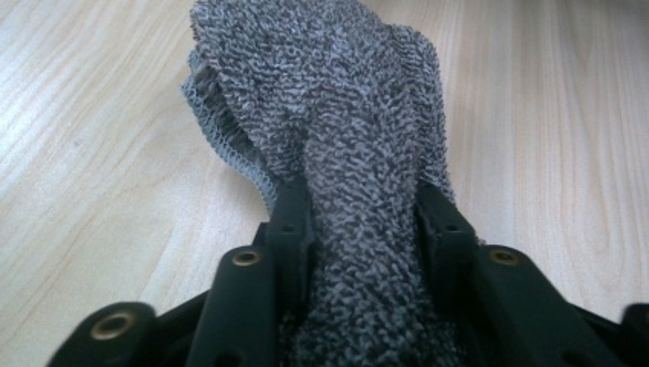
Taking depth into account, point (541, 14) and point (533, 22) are 0.010 m apart.
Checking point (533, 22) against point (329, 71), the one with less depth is point (329, 71).
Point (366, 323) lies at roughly 0.065 m from the camera.
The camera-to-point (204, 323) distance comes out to 0.052 m.
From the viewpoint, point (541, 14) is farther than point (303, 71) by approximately 0.106 m.
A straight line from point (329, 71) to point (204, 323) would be 0.065 m long.
